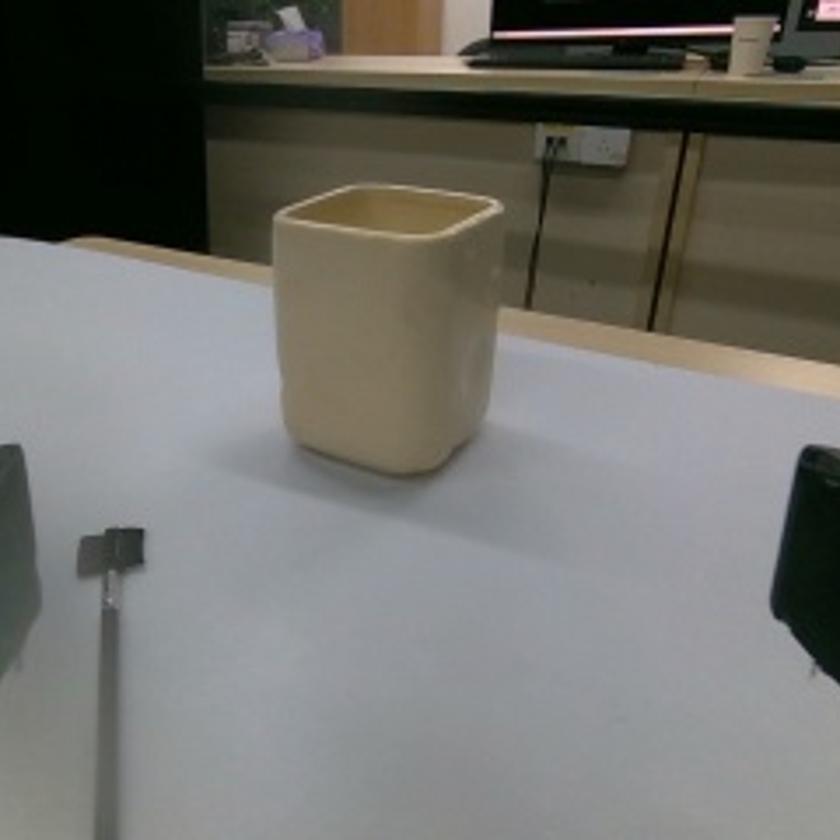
grip width for the cup (m): 0.096
approx. length of the cup (m): 0.135
deeper of the black brush and the cup: cup
